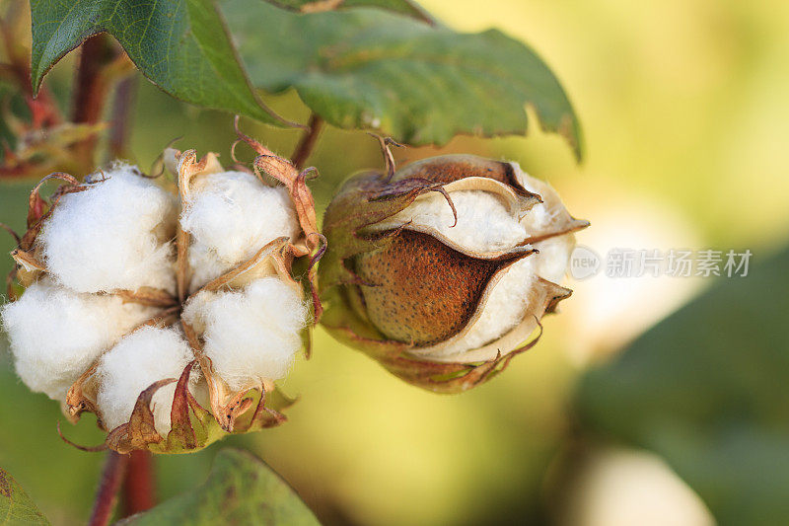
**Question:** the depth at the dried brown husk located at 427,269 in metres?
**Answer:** roughly 0.180 m

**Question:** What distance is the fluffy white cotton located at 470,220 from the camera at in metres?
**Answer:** roughly 0.181 m

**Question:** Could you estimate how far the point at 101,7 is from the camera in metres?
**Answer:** roughly 0.176 m

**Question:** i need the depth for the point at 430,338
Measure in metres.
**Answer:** roughly 0.185 m

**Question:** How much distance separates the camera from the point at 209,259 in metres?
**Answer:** roughly 0.180 m

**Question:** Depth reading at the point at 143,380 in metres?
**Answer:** roughly 0.173 m

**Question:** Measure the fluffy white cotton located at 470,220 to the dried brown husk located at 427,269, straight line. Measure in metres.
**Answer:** roughly 0.011 m

